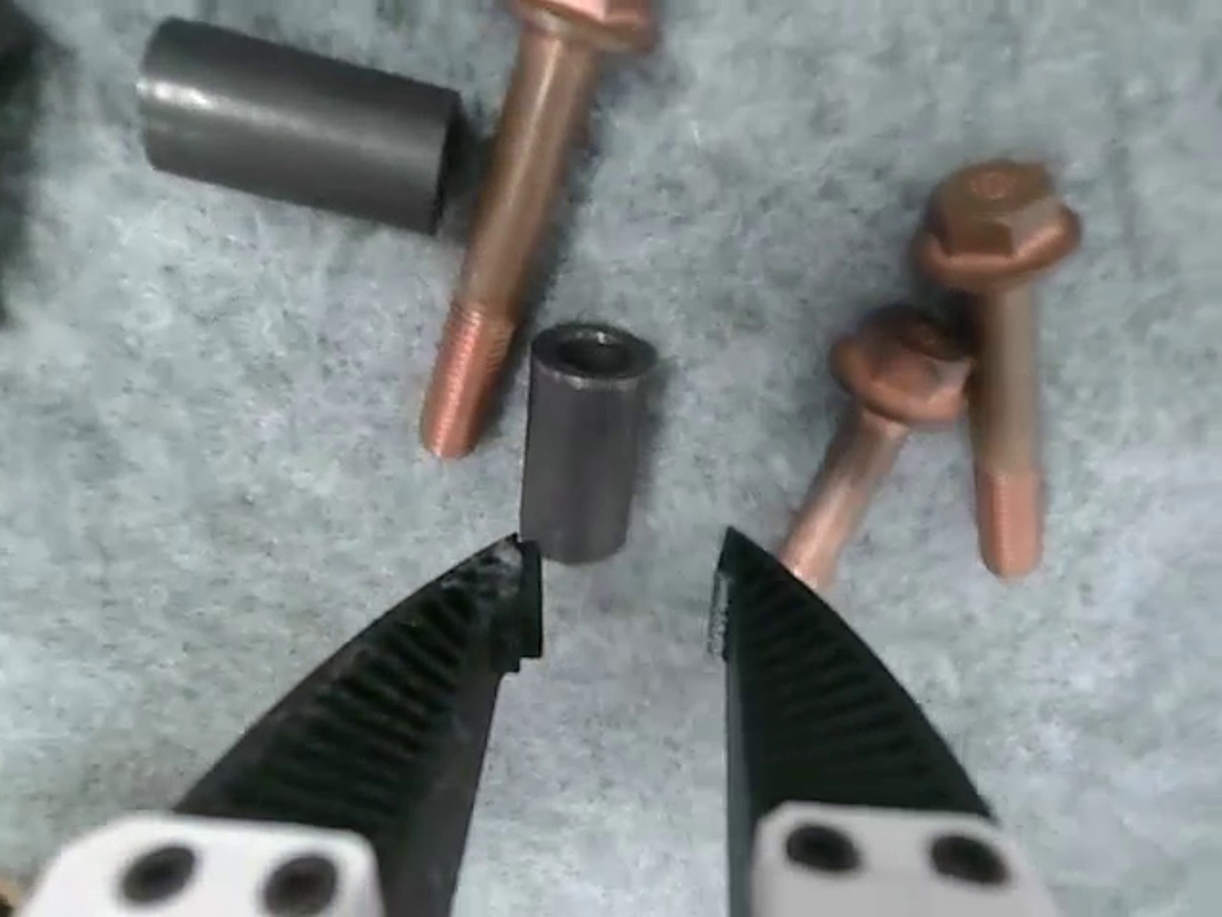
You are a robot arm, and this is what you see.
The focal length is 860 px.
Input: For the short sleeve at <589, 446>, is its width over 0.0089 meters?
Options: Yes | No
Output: Yes
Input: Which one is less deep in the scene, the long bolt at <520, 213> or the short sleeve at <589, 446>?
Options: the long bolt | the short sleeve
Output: the long bolt
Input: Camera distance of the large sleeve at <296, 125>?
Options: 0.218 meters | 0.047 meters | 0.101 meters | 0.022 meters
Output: 0.101 meters
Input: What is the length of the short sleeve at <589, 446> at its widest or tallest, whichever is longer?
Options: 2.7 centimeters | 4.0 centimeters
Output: 4.0 centimeters
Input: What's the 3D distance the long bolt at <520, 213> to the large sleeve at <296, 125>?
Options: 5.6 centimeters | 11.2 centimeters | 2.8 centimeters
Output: 2.8 centimeters
